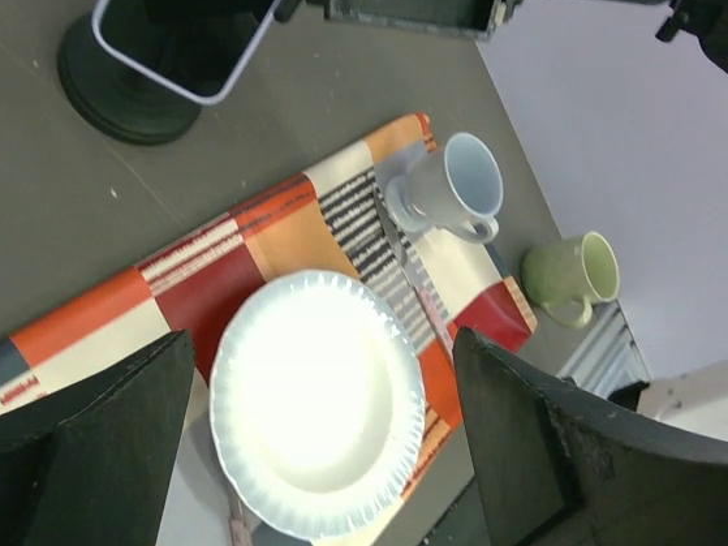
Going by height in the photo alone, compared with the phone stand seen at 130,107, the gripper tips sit lower.
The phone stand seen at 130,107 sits 31.5 cm from the gripper's fingertips.
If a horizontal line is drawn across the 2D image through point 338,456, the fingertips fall above it.
